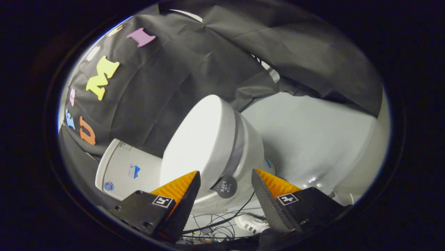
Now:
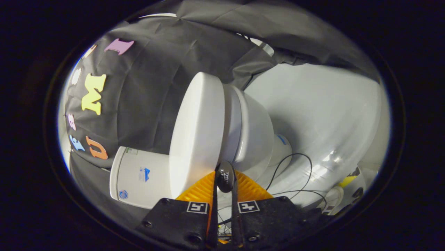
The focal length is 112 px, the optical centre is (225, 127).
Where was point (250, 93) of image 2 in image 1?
[246, 115]
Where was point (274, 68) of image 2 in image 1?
[275, 95]
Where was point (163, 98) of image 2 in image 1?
[165, 102]
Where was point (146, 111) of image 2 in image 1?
[146, 110]
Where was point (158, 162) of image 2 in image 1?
[149, 162]
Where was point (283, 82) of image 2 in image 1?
[281, 110]
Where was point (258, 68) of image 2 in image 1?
[261, 92]
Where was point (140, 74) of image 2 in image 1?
[151, 72]
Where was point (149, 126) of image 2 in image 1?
[144, 126]
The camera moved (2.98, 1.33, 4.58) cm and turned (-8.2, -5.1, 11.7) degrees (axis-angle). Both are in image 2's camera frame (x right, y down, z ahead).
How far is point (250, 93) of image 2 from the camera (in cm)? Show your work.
In image 1: (246, 115)
Lens distortion: too large to triangulate
Depth by eye ≈ 78.6 cm
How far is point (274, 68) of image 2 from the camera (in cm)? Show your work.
In image 1: (275, 95)
Lens distortion: too large to triangulate
Depth by eye ≈ 62.8 cm
